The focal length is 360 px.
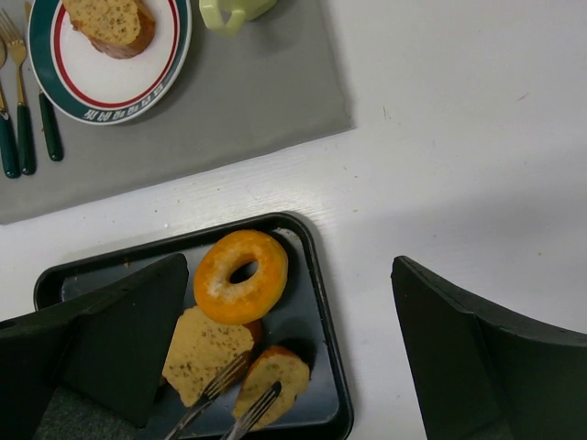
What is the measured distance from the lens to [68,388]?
0.248 feet

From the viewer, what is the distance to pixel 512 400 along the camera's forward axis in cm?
6.5

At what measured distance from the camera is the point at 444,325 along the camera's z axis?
9.4 centimetres

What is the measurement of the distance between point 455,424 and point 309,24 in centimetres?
36.0

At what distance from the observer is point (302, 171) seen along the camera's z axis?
367mm

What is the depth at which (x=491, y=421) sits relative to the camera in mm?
73

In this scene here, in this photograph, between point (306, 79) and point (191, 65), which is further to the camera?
point (191, 65)

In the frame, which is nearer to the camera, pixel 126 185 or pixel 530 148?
pixel 530 148

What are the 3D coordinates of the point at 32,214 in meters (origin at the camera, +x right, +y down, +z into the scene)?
(-0.326, -0.003, 0.431)

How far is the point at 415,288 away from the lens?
0.385 feet

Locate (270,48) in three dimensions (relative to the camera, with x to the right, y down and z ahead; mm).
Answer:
(-32, -171, 362)

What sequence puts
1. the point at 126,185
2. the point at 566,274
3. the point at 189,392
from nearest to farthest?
the point at 566,274
the point at 189,392
the point at 126,185

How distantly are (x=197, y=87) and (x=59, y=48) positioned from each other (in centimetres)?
17.9

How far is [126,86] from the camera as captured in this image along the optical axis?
39.3 centimetres

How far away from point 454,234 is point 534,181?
0.084 m

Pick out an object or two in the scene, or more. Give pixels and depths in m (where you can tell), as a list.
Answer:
- ring doughnut (215, 284)
- grey mat (229, 101): 0.371 m
- plated slice (110, 20): 0.370 m
- plate (151, 78): 0.385 m

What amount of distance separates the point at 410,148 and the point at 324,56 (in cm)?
12.3

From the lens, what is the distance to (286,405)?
0.356 metres
